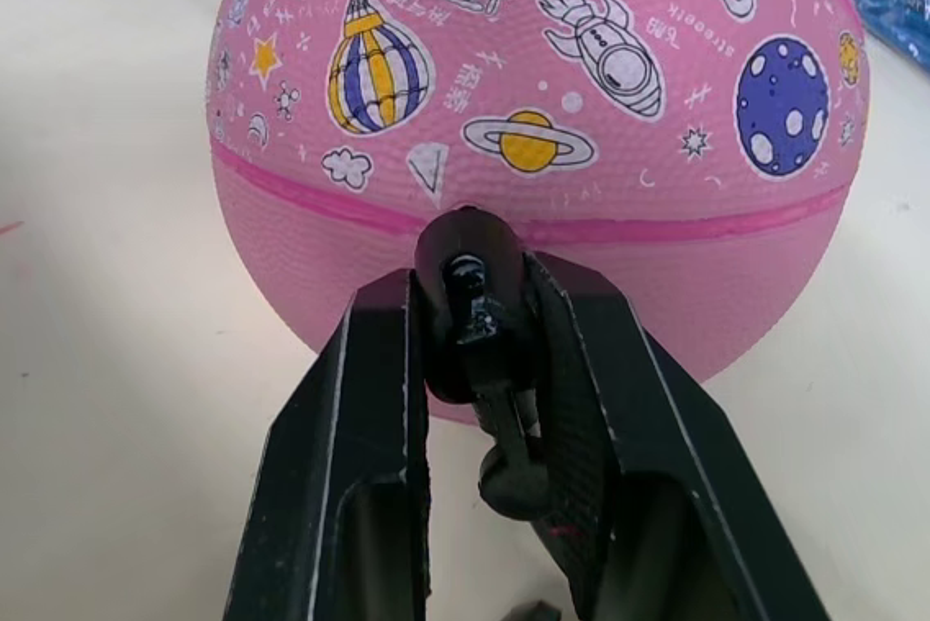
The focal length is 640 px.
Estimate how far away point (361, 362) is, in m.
0.073
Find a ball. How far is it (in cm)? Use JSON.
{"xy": [539, 102], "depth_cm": 10.3}
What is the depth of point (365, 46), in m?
0.112
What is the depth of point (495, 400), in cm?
8.3
